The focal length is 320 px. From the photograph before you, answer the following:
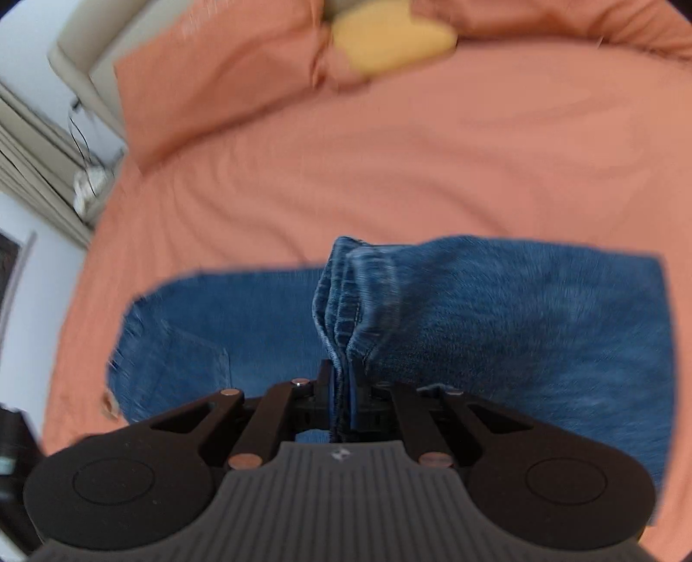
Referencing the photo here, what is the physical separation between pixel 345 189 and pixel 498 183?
167 mm

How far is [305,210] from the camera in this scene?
366 mm

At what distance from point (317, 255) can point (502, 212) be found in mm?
187

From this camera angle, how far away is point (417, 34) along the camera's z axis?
35.7cm

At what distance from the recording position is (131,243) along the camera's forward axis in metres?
0.561

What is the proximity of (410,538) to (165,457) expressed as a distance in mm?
50

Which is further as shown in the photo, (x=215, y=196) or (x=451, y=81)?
(x=215, y=196)

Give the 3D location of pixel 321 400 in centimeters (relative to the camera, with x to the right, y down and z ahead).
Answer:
(-0.7, 3.3, 9.3)

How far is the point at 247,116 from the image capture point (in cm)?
47.8

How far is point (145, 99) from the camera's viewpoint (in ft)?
1.651

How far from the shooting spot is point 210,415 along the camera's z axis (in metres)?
0.072

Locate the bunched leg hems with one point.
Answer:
(355, 294)

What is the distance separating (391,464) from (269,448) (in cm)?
2.5

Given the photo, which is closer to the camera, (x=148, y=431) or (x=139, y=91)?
(x=148, y=431)

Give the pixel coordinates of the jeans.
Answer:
[519, 324]

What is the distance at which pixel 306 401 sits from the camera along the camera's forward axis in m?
0.094

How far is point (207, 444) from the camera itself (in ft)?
0.203

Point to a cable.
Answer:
[76, 131]

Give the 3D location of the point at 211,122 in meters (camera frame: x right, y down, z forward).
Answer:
(-0.247, -0.309, 0.495)

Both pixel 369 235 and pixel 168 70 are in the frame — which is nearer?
pixel 369 235
